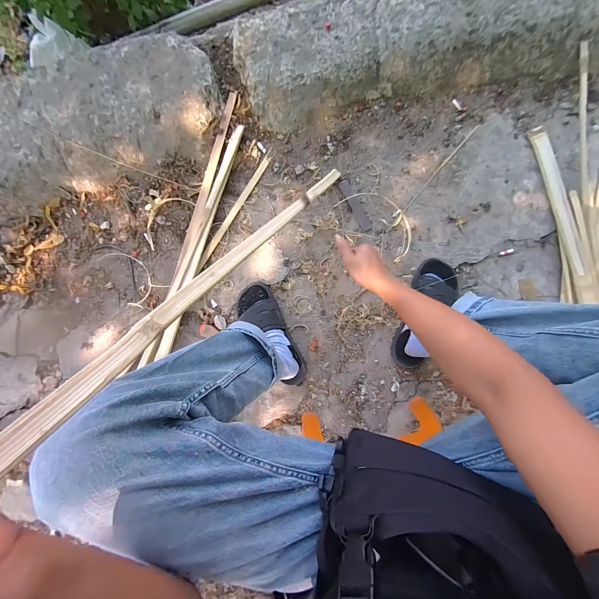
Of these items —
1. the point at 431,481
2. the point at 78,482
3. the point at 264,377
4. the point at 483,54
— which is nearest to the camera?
the point at 78,482

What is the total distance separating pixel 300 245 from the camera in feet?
2.38

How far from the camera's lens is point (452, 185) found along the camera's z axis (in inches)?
27.82

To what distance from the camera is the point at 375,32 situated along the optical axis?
0.64 meters

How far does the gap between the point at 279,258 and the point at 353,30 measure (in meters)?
0.58

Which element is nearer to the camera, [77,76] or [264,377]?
[264,377]

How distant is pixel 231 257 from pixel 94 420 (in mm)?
241

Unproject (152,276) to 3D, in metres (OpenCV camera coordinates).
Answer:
(-0.415, -0.063, 0.747)

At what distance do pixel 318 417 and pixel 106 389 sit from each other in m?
0.52

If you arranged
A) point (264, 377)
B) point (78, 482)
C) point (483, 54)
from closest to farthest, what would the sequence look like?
point (78, 482) < point (264, 377) < point (483, 54)

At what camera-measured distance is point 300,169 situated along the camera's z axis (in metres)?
0.73

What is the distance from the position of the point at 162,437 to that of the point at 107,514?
0.221 ft

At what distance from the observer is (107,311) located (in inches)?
28.80

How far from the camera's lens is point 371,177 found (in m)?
0.72

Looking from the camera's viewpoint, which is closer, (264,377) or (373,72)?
(264,377)

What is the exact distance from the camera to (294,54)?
0.66m

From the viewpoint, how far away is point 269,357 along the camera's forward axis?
21.75 inches

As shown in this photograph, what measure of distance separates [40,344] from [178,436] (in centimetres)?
73.4

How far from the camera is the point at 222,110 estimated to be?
724 mm

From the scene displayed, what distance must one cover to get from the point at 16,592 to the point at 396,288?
0.47 meters

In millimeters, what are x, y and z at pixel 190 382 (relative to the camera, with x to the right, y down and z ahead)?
(-141, 108, 343)

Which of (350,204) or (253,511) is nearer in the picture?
(253,511)

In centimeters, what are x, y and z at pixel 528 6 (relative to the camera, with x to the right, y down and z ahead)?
(53.4, -68.3, 61.7)
